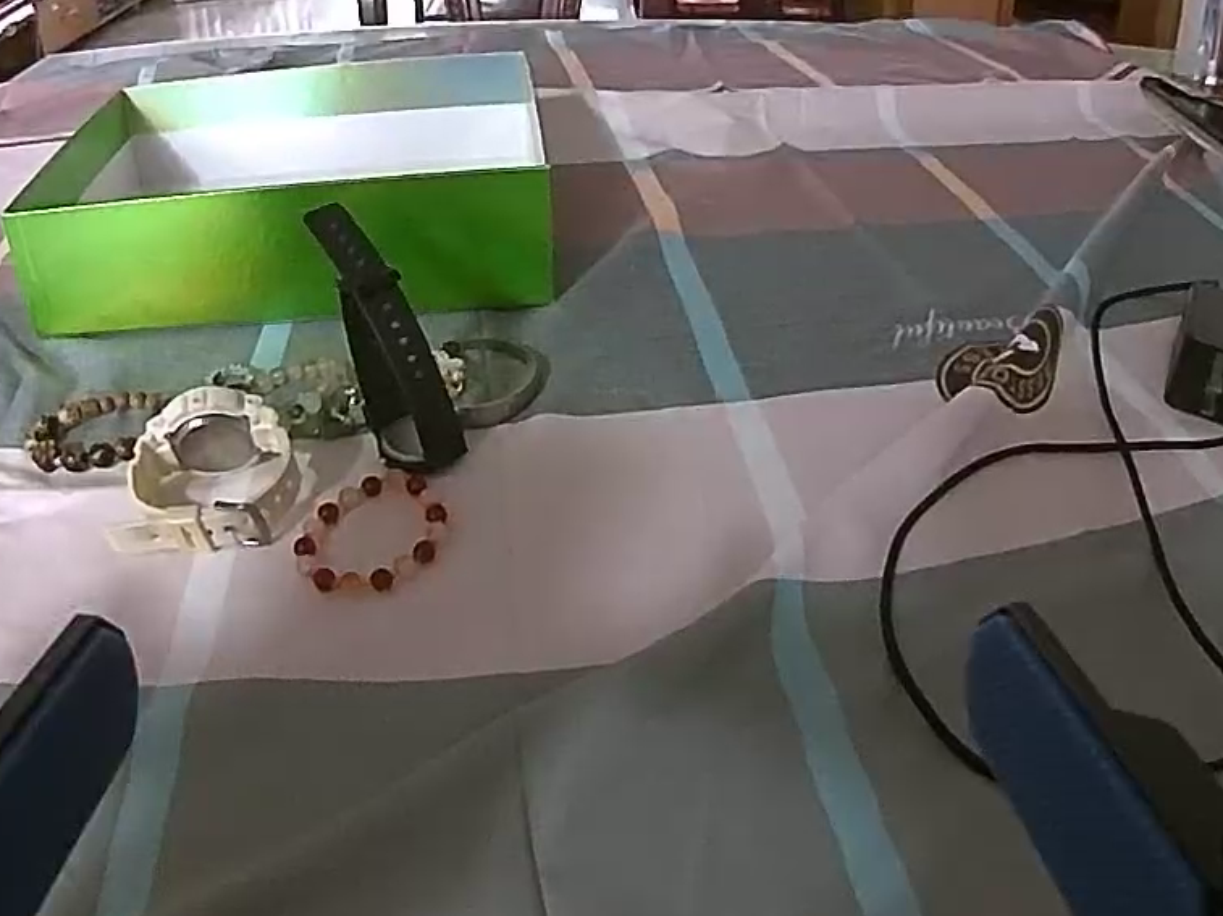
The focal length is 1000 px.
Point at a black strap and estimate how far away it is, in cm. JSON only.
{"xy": [412, 417], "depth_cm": 37.2}
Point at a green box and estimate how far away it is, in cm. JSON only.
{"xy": [170, 207], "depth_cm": 44.1}
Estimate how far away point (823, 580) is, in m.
0.33
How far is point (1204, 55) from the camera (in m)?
0.88
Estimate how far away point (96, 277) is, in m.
0.46
